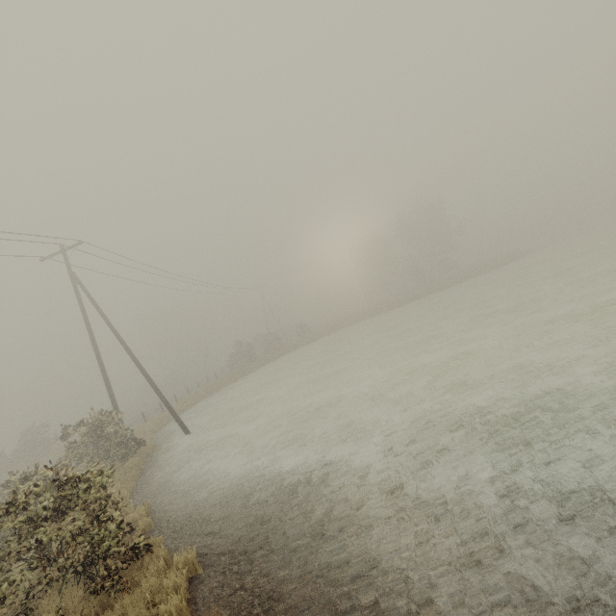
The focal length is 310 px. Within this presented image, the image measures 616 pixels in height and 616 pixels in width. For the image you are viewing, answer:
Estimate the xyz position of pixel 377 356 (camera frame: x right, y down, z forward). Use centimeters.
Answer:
(409, 285, 1806)

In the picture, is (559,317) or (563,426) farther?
(559,317)

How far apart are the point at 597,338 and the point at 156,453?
18248mm

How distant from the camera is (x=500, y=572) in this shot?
3529mm

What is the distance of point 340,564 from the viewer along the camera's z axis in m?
4.45

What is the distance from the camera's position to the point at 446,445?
21.2 ft

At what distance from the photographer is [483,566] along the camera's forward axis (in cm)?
367

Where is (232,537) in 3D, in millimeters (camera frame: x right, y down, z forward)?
(-1488, 4521, 6066)

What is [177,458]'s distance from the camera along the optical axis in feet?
42.9

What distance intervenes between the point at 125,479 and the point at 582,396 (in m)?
14.6

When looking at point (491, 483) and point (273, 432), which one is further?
point (273, 432)

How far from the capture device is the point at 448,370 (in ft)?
36.9

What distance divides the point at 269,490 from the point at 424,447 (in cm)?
376

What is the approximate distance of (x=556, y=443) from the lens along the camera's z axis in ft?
17.4

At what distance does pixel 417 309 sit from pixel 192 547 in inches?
1159

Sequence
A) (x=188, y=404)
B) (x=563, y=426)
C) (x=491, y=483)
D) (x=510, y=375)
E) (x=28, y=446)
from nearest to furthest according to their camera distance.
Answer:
(x=491, y=483) → (x=563, y=426) → (x=510, y=375) → (x=188, y=404) → (x=28, y=446)

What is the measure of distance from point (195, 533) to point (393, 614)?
193 inches

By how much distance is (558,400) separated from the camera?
6566mm

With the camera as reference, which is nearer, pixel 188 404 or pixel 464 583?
pixel 464 583

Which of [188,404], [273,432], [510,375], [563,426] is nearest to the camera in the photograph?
[563,426]

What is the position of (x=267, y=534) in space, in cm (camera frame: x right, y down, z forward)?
(-76, 423, 574)
